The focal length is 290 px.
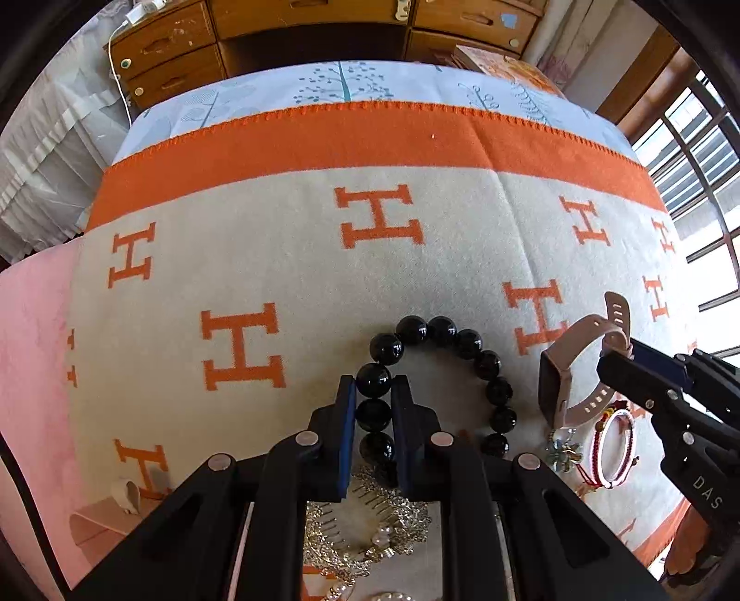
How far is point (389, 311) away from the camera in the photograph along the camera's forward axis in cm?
14.6

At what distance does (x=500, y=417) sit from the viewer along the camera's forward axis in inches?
5.01

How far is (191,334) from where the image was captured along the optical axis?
13.7 centimetres

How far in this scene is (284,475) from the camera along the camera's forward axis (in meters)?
0.063

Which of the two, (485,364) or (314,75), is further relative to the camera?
(314,75)

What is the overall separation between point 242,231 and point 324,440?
12.8 centimetres

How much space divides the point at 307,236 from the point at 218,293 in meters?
0.060

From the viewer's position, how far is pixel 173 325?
0.137 meters

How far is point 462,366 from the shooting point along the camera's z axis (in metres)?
0.142

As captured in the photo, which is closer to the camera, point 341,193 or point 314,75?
point 341,193

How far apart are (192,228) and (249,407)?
4.55 inches

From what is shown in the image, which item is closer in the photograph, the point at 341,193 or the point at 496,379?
the point at 496,379

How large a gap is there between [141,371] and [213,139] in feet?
0.578

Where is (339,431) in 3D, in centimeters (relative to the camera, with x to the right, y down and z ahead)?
(-0.9, 3.7, 8.4)

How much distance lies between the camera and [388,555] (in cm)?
11.1

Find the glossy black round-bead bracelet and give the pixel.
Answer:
(467,345)

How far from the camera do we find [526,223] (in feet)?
0.542

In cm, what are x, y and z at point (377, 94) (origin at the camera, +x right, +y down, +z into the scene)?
(0.7, -18.6, 18.9)
